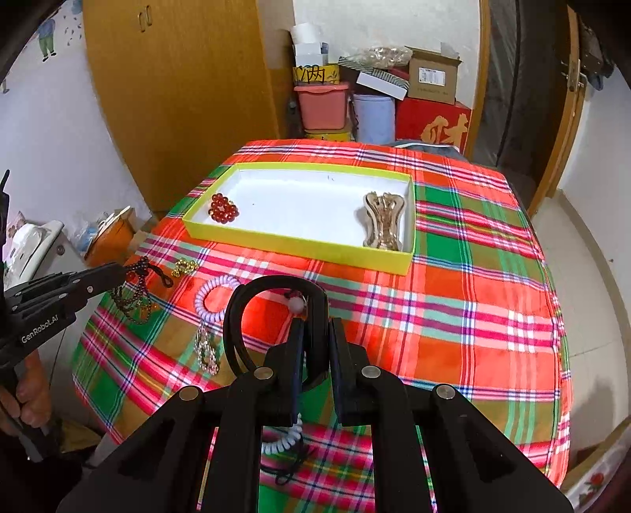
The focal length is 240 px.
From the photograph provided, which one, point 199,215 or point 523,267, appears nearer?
point 523,267

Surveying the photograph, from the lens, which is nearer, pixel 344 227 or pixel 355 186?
pixel 344 227

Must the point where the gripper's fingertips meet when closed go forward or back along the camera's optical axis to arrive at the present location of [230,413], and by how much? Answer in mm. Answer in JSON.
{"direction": "back", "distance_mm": 74}

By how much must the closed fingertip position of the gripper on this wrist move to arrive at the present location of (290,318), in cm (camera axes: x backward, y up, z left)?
(-9.0, -1.3, 2.3)

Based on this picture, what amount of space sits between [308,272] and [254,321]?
0.074m

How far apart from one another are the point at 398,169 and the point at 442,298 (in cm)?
25.1

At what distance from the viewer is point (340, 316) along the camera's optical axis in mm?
216

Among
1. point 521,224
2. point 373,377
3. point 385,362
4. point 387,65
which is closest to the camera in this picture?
point 373,377

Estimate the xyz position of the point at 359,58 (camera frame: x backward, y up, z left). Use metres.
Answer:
(-0.715, 0.849, -0.188)

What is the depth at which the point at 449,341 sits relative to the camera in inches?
7.38

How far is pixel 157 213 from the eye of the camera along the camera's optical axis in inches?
43.93

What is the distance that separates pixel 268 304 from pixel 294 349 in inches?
5.79

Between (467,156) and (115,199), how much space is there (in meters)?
1.871

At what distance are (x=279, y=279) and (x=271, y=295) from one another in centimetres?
10.7

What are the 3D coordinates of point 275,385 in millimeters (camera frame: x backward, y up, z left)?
(-71, -39, 12)

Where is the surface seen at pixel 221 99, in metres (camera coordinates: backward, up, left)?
(-0.643, 0.564, 0.315)

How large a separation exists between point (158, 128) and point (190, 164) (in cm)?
22.6

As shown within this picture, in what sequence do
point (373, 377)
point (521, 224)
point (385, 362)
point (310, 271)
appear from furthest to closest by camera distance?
point (521, 224) > point (310, 271) > point (385, 362) > point (373, 377)

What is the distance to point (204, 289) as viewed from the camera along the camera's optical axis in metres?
0.239

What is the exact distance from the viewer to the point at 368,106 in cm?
86.0

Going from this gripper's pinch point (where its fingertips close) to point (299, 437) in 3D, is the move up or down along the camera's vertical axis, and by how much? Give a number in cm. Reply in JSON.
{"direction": "down", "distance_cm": 8.7}

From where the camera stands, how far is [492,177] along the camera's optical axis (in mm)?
348

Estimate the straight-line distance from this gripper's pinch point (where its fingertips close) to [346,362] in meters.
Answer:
0.050

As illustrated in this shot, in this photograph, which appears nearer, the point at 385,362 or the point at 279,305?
the point at 385,362

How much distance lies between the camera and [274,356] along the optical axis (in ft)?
0.295

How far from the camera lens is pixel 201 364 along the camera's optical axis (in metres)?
0.190

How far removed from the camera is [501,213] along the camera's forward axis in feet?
0.947
